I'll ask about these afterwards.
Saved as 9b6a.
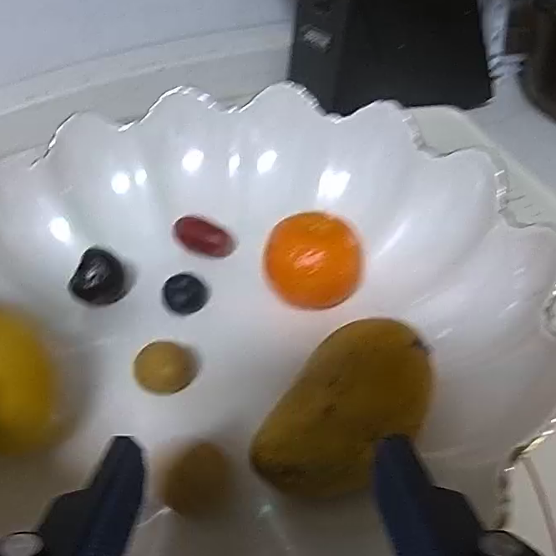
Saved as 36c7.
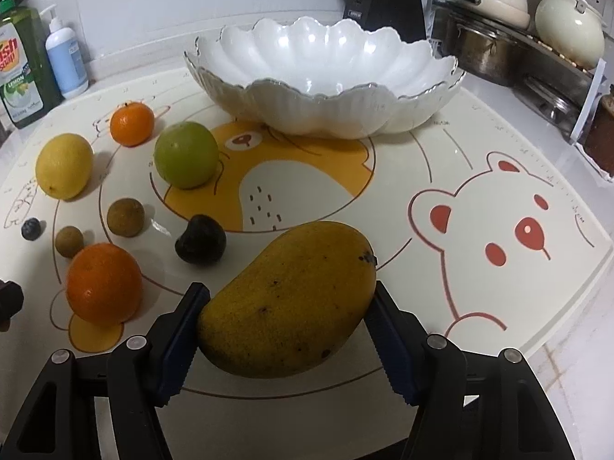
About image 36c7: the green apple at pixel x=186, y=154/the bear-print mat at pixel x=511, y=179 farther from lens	The bear-print mat
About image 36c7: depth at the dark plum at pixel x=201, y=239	14.6cm
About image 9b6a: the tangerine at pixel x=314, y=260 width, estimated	4.5cm
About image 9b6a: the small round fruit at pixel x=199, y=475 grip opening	2.6cm
